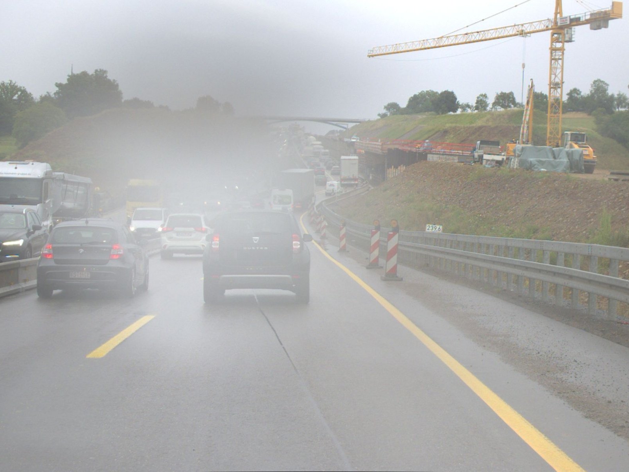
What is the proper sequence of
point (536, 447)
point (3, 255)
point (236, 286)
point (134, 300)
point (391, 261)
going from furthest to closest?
point (391, 261)
point (3, 255)
point (134, 300)
point (236, 286)
point (536, 447)

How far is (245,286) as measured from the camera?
872 inches

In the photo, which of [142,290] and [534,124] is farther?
[142,290]

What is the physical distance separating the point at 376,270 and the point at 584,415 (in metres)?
24.0

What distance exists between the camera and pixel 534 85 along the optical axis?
926cm

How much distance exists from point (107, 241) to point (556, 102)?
14960 millimetres

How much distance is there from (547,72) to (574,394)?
218 centimetres

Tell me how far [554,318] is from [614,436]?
887 mm

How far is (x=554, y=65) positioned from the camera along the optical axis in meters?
9.22

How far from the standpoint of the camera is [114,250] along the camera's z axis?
23067 millimetres

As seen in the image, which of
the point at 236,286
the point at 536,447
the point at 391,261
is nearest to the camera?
the point at 536,447

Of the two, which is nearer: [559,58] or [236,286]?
[559,58]

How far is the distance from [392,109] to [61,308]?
65.5 feet

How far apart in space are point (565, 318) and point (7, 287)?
15517 millimetres

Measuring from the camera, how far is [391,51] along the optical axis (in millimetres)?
40889

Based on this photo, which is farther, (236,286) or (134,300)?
(134,300)

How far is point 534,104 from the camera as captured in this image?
9283 mm

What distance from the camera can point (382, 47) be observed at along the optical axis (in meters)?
40.9

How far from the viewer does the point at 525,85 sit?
9.26 metres

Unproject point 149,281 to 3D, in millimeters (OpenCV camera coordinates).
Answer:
(-2842, 785, 23261)

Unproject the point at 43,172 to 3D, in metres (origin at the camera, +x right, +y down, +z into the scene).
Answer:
(-10.48, -2.46, 52.02)

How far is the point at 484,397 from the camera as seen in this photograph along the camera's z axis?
37.1ft

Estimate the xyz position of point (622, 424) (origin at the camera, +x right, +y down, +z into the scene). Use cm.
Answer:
(211, 129, 925)
